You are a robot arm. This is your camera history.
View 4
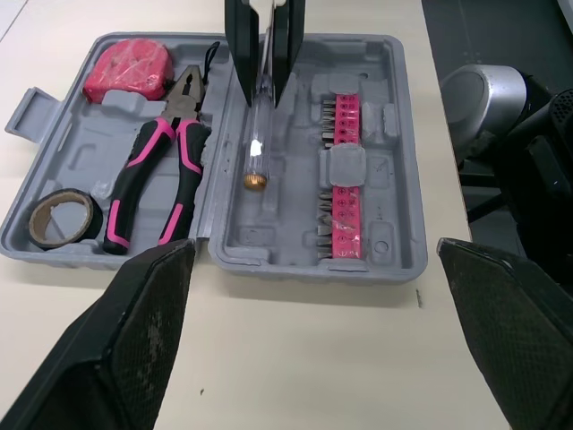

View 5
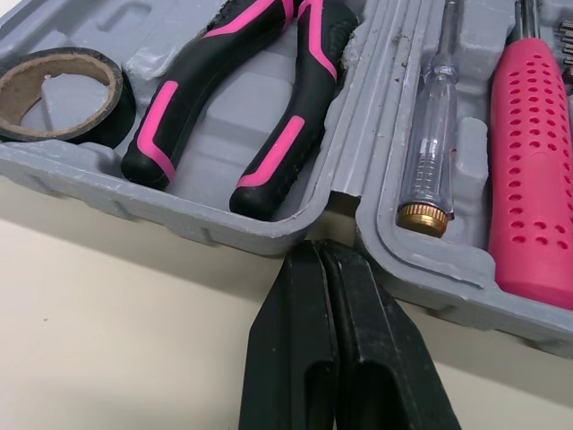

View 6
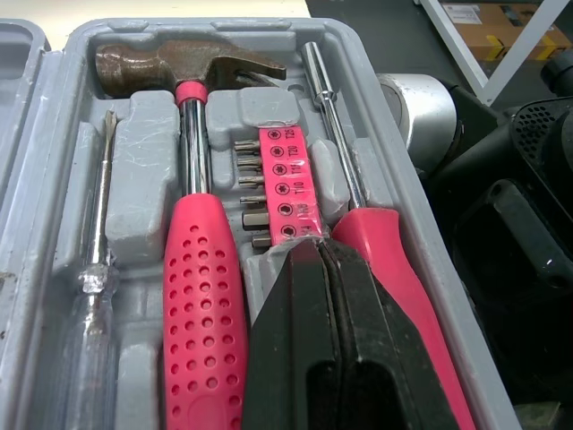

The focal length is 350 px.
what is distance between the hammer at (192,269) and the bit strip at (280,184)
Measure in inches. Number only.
1.5

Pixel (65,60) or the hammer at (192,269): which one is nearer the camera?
hammer at (192,269)

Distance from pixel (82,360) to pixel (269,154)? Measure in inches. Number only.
3.0

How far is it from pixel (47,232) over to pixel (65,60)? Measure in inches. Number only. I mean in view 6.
2.7

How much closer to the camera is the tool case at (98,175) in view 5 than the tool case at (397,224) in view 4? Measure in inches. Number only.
4.9

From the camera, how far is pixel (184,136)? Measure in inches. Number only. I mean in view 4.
9.2

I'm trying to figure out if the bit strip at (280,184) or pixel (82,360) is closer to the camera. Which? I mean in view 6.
pixel (82,360)

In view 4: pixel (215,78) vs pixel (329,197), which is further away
pixel (215,78)

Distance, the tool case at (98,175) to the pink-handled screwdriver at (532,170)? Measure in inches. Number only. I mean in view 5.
4.5

